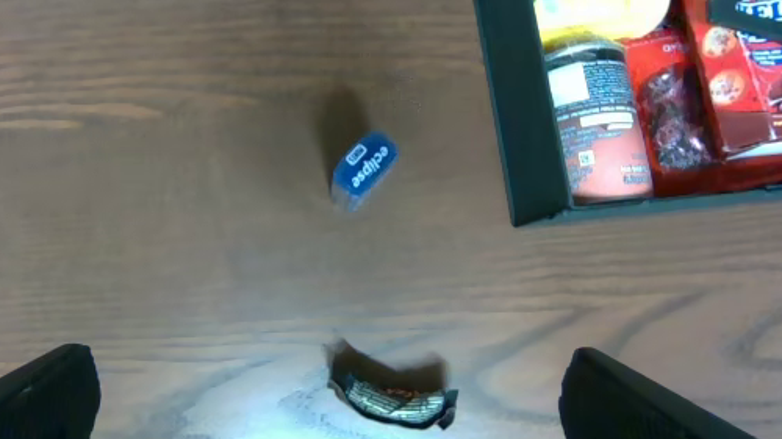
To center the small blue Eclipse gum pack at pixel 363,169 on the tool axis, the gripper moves 2.2 centimeters to the right and 4.2 centimeters down.
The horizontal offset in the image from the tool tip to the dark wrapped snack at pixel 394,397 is 4.4 centimeters to the right.
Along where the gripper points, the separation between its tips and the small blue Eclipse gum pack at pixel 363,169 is 19.3 centimeters.
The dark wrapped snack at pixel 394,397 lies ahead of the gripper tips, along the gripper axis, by 15.5 centimeters.
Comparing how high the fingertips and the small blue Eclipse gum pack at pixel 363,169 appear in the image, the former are lower.
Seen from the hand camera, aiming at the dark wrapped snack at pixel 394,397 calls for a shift down.
